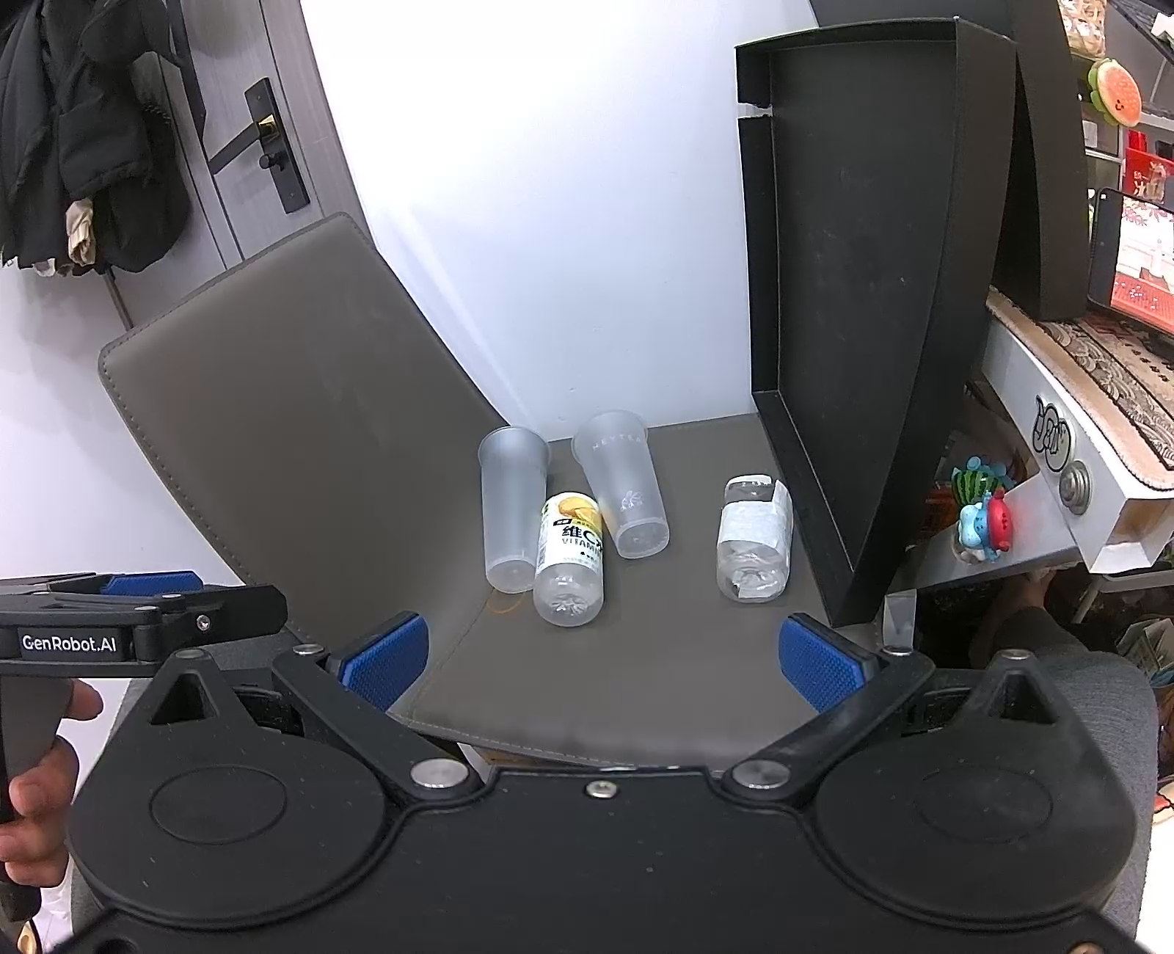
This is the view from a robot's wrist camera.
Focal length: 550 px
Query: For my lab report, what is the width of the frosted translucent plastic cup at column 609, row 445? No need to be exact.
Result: 7 cm
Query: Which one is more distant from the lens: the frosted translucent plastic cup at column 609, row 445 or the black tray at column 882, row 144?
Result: The frosted translucent plastic cup
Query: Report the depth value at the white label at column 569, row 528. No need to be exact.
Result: 50 cm
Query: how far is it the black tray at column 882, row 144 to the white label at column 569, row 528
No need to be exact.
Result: 40 cm
